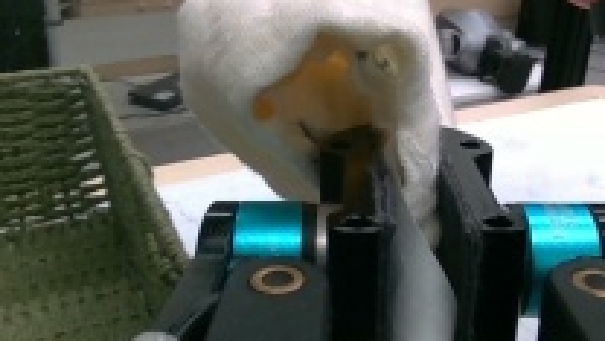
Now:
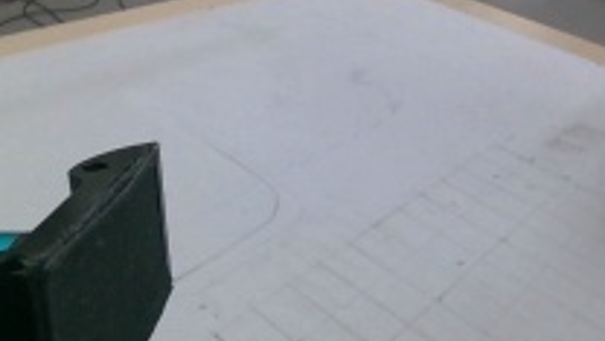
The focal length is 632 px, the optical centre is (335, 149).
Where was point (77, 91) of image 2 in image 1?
hidden
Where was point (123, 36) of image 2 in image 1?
hidden
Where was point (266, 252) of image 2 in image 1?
hidden
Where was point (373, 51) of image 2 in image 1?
out of view
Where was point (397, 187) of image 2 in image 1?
out of view
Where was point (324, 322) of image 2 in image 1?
hidden
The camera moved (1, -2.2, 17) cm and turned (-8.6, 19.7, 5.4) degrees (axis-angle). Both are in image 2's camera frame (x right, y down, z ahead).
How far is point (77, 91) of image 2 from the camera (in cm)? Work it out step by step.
Match in image 1: hidden, so can't triangulate
Depth by eye ≈ 37.0 cm
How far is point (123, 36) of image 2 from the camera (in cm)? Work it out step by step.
Match in image 1: hidden, so can't triangulate
Depth by eye ≈ 44.4 cm
